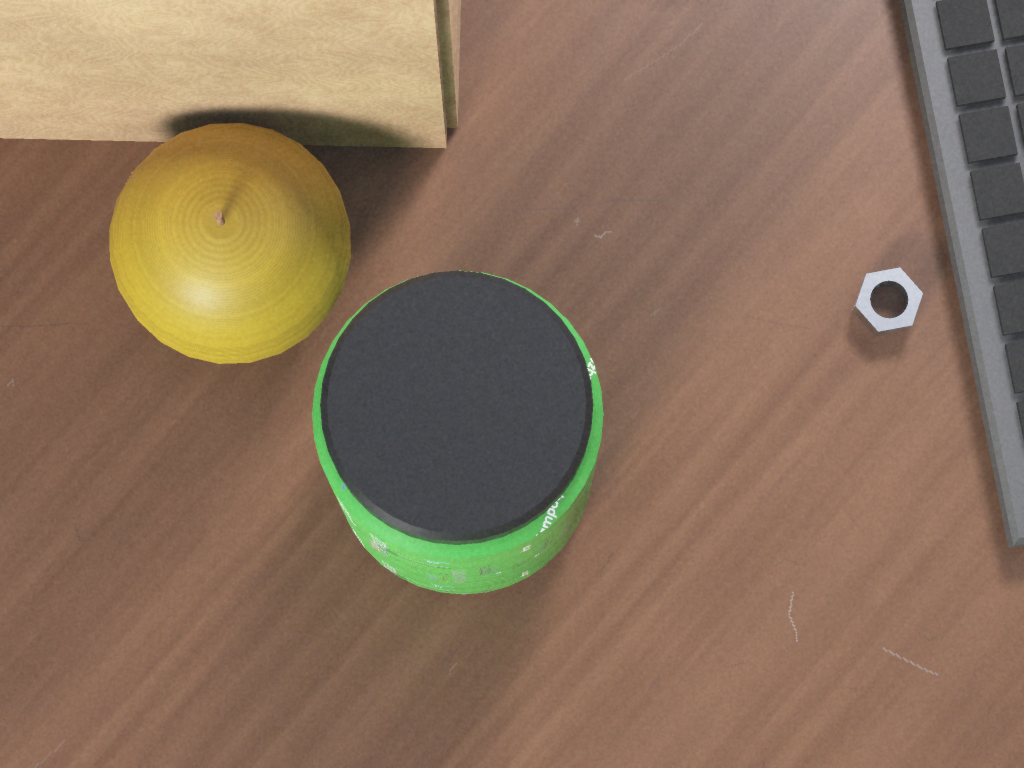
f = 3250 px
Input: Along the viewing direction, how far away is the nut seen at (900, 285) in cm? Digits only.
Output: 104.6
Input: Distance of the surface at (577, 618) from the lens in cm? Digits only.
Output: 104.0
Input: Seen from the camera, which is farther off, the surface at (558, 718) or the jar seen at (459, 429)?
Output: surface at (558, 718)
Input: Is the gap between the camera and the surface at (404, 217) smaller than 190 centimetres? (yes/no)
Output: yes
